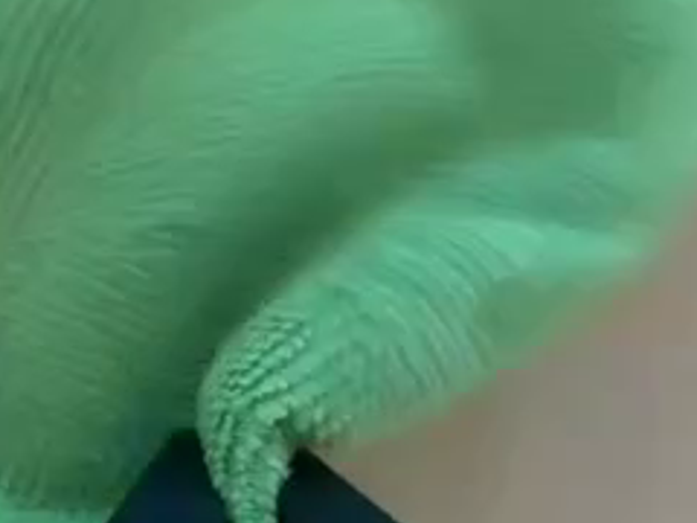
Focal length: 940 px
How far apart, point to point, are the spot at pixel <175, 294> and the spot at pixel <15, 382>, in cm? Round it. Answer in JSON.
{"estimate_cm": 2}
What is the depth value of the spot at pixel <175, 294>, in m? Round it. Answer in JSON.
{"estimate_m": 0.11}
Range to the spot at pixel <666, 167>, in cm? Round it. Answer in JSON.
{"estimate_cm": 13}
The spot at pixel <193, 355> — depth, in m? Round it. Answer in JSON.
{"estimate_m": 0.11}
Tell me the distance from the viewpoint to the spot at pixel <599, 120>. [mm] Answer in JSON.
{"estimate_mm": 127}
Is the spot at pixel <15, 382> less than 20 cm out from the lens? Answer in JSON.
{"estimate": true}
